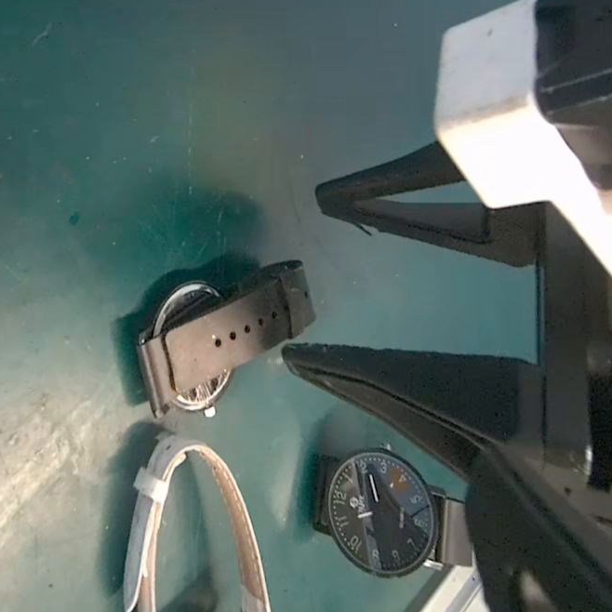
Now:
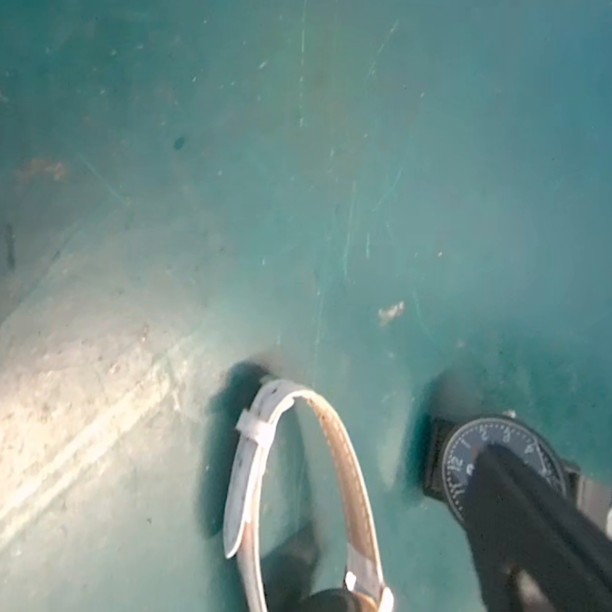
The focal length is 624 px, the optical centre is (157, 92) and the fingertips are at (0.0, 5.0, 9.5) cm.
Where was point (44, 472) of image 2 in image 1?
out of view
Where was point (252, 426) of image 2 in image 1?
[148, 483]
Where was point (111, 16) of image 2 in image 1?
[6, 104]
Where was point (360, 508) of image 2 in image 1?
[250, 551]
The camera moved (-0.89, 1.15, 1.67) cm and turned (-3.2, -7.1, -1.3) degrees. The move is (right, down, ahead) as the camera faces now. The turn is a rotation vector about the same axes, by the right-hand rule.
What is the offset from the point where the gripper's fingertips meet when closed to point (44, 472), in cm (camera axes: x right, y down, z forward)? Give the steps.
Match in image 1: out of view, so can't triangulate
Depth by eye: about 15.4 cm
Right of the camera: about -2.8 cm
Down from the camera: about 8.7 cm
From the fingertips = (right, down, depth) - fingertips = (-2.8, 8.7, 15.4) - (0.0, 5.0, 9.5) = (-2.8, 3.7, 5.9) cm
Between the fingers? no
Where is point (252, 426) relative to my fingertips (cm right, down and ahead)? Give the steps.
Match in image 1: (148, 483)
Lens distortion: small
Without the rotation = (148, 483) rotated by (3.2, 7.1, 1.3) degrees = (216, 438)
Parallax in x = 216 - 252 = -36 px
Pixels from centre = 216 - 157 = 59 px
Depth = (focal length * move right - pixels from centre * move ahead) / parallax = (624 * (-0.89) - 59 * 1.67) / (-36) = (-555.36 - 98.53) / (-36) = -653.89 / (-36) = 18.2 cm
Right of the camera: about 2.8 cm
Down from the camera: about 9.1 cm
From the fingertips = (right, down, depth) - fingertips = (2.8, 9.1, 18.2) - (0.0, 5.0, 9.5) = (2.8, 4.1, 8.7) cm
Between the fingers? no
